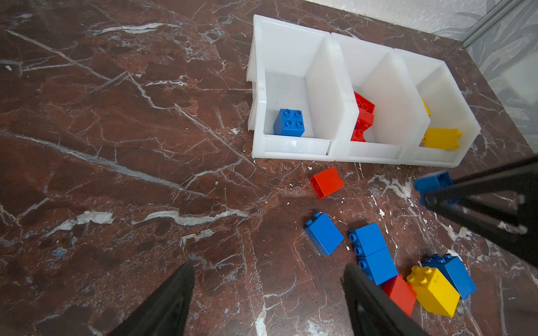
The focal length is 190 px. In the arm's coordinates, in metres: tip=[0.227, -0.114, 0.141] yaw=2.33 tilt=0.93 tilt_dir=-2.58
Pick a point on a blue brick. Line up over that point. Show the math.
Blue brick: pixel (324, 233)
Going straight down, the gripper lands at: (235, 268)
Error right in the picture ≈ 0.107 m
Error up in the picture ≈ 0.035 m
Picture right, in the arm's axes = (cos(yaw), sin(yaw)) = (cos(2.33), sin(2.33)) = (-0.688, 0.725)
Picture up, in the arm's axes = (-sin(yaw), cos(yaw)) = (-0.725, -0.688)
Move = error right · picture right + error up · picture up = 0.107 · (-0.688, 0.725) + 0.035 · (-0.725, -0.688) = (-0.099, 0.053) m
Goal = tip + move = (0.227, -0.114) + (-0.099, 0.053) = (0.128, -0.061) m
Length of the move = √((-0.099)² + 0.053²) = 0.112 m
Lined up before the move (within 0.02 m)? 0.112 ≥ 0.02, so no
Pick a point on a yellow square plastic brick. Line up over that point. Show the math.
Yellow square plastic brick: pixel (438, 296)
Going straight down, the gripper lands at: (235, 268)
Error right in the picture ≈ 0.241 m
Error up in the picture ≈ -0.032 m
Picture right, in the arm's axes = (cos(yaw), sin(yaw)) = (cos(2.33), sin(2.33)) = (-0.688, 0.725)
Picture up, in the arm's axes = (-sin(yaw), cos(yaw)) = (-0.725, -0.688)
Move = error right · picture right + error up · picture up = 0.241 · (-0.688, 0.725) + (-0.032) · (-0.725, -0.688) = (-0.143, 0.197) m
Goal = tip + move = (0.227, -0.114) + (-0.143, 0.197) = (0.084, 0.083) m
Length of the move = √((-0.143)² + 0.197²) = 0.243 m
Lined up before the move (within 0.02 m)? 0.243 ≥ 0.02, so no
